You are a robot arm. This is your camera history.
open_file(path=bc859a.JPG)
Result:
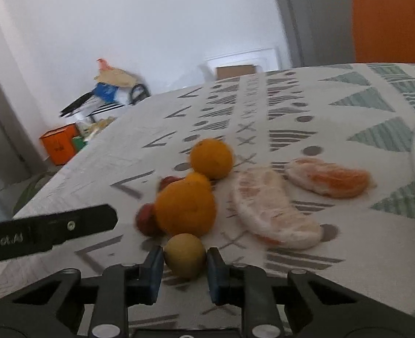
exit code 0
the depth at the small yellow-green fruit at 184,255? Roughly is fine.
13 cm or so.

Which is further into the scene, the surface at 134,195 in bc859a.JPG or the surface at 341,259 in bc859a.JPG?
My answer is the surface at 134,195 in bc859a.JPG.

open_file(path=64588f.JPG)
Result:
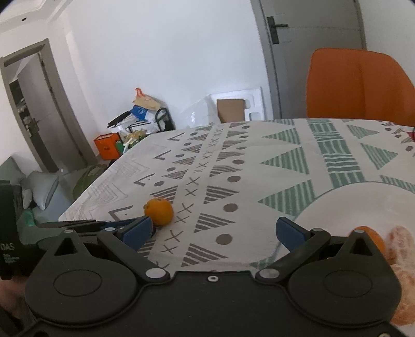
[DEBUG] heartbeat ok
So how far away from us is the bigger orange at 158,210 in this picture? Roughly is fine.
Maybe 24 cm.

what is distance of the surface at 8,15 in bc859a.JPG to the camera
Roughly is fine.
167 cm from the camera.

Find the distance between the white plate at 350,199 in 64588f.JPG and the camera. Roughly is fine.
The depth is 16 cm.

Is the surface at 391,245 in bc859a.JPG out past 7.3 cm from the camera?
Yes

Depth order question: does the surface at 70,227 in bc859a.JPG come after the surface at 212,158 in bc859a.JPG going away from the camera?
No

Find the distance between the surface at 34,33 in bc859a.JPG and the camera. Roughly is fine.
It's about 176 cm away.

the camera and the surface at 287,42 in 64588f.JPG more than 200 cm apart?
No

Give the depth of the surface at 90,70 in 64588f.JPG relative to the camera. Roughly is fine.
It's roughly 178 cm from the lens.

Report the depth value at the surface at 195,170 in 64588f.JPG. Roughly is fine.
It's about 33 cm away.

